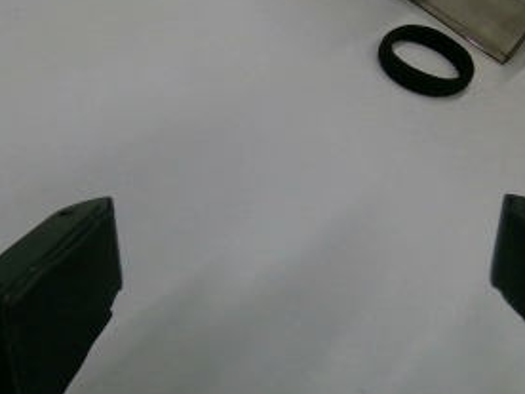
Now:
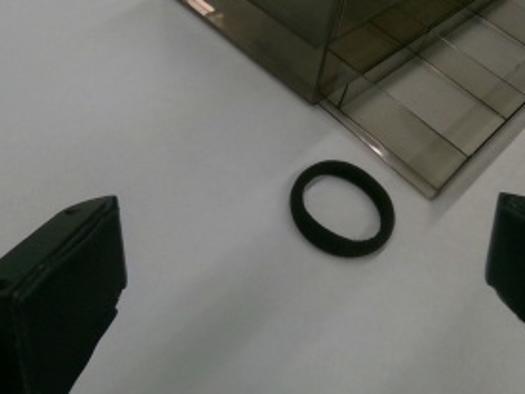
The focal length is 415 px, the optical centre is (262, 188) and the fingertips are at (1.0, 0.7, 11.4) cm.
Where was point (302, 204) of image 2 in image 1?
[391, 51]
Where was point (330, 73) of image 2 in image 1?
out of view
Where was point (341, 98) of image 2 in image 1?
out of view
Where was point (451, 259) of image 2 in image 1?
out of view
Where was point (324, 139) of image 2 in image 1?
[401, 18]
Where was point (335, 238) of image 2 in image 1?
[423, 77]
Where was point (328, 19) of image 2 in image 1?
out of view
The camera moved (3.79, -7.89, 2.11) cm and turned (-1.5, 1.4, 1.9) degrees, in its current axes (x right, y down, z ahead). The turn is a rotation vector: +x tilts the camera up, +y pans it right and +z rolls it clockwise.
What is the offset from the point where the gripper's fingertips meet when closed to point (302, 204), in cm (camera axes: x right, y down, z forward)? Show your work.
Match in image 1: (391, 51)
Lens distortion: small
Without the rotation = (391, 51) rotated by (1.5, -1.4, -1.9) degrees = (376, 36)
Disparity in y = 36 - 204 = -168 px
Pixels from centre = 36 - 188 = -152 px
Depth = (focal length * move down - pixels from centre * move ahead) / disparity = (415 * (-7.89) - (-152) * 2.11) / (-168) = (-3274.35 - (-320.72)) / (-168) = -2953.63 / (-168) = 17.6 cm
Right of the camera = (x - centre x) * depth / focal length = (302 - 262) * 17.6 / 415 = 1.7 cm
Down from the camera = (y - centre y) * depth / focal length = (204 - 188) * 17.6 / 415 = 0.7 cm
From the fingertips = (right, down, depth) - fingertips = (1.7, 0.7, 17.6) - (1.0, 0.7, 11.4) = (0.7, 0.0, 6.2) cm
Between the fingers? no
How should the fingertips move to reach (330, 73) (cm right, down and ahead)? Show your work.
Match in image 1: out of view, so can't triangulate
Depth by eye: about 19.9 cm
Right of the camera = (x - centre x) * depth / focal length = (330 - 262) * 19.9 / 415 = 3.3 cm
Down from the camera = (y - centre y) * depth / focal length = (73 - 188) * 19.9 / 415 = -5.5 cm
From the fingertips = (right, down, depth) - fingertips = (3.3, -5.5, 19.9) - (1.0, 0.7, 11.4) = (2.3, -6.2, 8.5) cm
Between the fingers? no
